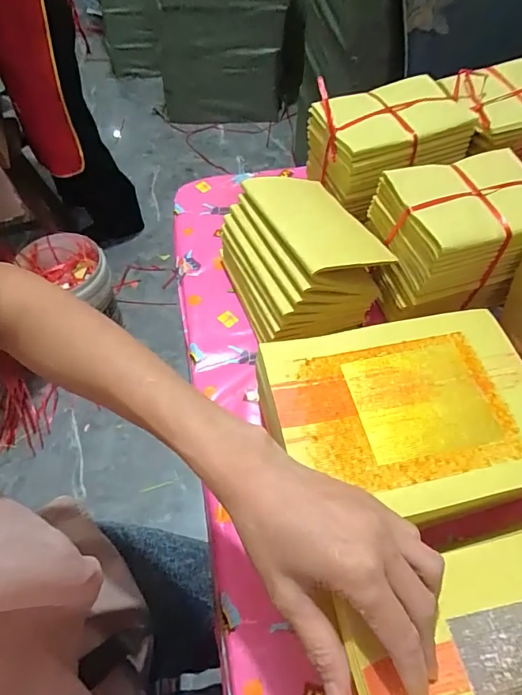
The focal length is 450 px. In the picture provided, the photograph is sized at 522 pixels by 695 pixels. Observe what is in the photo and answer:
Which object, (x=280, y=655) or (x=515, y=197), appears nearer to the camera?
(x=280, y=655)

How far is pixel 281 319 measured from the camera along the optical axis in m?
0.441

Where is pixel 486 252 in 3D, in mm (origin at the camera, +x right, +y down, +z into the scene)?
(218, -92, 429)

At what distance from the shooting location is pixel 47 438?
1244mm

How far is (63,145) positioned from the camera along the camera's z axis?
1.366 meters

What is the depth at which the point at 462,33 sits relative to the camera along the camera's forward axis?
1.006 m

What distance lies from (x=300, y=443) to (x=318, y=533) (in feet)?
0.359

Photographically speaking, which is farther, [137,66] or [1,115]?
[137,66]

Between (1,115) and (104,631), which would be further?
(1,115)

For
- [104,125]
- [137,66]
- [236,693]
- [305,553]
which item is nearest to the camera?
[305,553]

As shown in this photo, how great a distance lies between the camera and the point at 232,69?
5.987ft

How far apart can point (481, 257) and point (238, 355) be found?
26.6 cm

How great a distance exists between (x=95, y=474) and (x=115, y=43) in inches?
77.25

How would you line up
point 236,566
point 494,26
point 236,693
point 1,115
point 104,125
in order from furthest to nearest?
point 104,125 → point 1,115 → point 494,26 → point 236,566 → point 236,693

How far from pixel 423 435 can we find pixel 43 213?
1692mm

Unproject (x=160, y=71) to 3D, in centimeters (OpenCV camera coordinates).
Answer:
(-45.1, -124.7, 198.8)

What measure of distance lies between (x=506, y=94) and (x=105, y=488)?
1.176 meters

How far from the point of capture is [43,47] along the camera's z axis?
1.143 m

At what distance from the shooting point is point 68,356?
0.298 meters

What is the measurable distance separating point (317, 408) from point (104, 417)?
1.020 meters

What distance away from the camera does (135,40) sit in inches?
76.48

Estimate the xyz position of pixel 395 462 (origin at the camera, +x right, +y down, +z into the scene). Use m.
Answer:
(0.101, 0.086, 0.338)

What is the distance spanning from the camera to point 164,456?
120.0 centimetres
